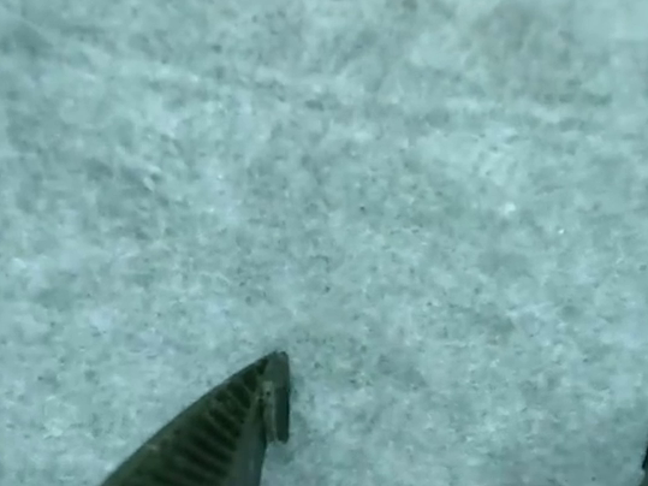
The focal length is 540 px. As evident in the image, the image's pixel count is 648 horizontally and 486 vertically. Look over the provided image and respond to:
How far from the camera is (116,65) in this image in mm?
111

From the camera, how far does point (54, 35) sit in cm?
11.0

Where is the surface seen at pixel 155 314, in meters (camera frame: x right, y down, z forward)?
(-0.036, 0.016, 0.118)

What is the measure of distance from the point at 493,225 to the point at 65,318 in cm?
9.4

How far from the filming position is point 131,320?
0.388 ft

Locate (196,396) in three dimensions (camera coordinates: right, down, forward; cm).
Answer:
(-2.8, 3.4, 12.0)

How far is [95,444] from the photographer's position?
0.122m

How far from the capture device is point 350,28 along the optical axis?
4.27 inches

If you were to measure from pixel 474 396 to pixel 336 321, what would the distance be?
3.5cm

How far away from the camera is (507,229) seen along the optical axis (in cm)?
11.3

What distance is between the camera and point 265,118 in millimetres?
112

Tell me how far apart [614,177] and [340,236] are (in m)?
0.058

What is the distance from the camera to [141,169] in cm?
11.4

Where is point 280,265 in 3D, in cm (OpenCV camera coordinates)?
(-0.9, 0.5, 11.5)

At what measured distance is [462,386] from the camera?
118mm

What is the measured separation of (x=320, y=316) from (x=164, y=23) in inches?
2.64

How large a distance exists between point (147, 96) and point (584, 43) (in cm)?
8.8

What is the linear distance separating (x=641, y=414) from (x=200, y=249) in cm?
10.3
